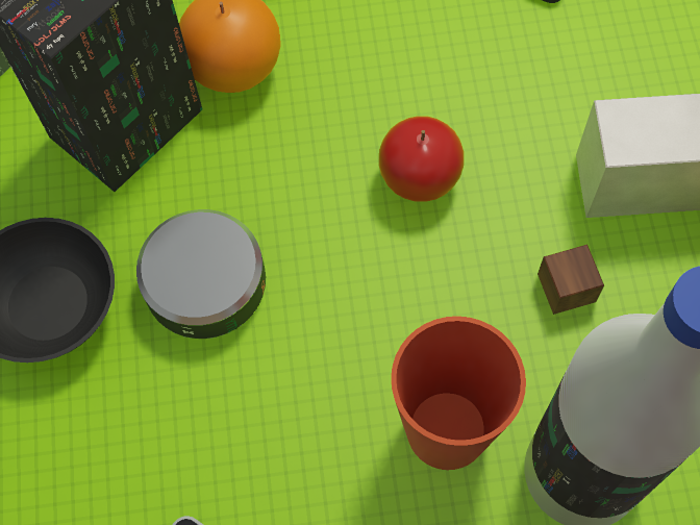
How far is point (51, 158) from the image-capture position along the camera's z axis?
32.24 inches

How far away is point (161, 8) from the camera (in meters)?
0.706

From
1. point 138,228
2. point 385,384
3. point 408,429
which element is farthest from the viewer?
point 138,228

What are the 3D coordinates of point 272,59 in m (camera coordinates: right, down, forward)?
(-0.056, -0.147, 0.804)

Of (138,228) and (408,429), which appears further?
(138,228)

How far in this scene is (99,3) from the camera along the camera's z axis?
2.176 feet

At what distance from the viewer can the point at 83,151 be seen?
776mm

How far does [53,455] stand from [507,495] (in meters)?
0.298

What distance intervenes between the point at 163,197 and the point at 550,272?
0.282 meters

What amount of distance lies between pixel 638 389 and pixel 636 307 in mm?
267

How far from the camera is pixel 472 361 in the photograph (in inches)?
27.00

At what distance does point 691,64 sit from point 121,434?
1.636ft

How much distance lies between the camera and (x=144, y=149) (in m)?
0.800

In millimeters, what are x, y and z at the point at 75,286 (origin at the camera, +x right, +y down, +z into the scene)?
(-191, 17, 773)

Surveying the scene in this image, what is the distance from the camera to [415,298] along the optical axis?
0.768 metres

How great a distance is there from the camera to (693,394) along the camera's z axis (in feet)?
1.646
